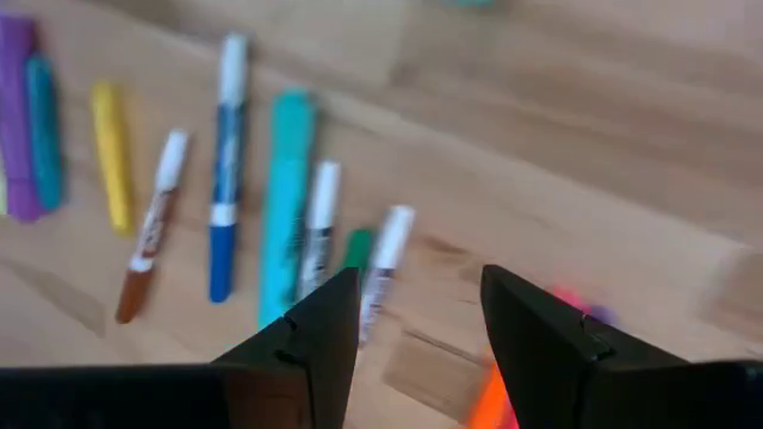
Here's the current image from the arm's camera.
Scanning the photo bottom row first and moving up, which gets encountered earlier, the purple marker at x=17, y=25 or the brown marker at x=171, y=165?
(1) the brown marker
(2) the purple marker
1

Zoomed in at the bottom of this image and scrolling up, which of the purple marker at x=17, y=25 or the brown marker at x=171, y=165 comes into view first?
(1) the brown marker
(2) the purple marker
1

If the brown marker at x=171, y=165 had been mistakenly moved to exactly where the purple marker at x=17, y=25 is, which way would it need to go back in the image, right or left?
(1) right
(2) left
1

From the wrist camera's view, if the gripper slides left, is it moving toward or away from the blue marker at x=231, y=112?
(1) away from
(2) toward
2

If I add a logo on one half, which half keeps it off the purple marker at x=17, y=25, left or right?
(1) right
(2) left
1

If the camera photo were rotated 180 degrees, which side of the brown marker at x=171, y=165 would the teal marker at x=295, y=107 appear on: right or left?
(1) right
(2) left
2

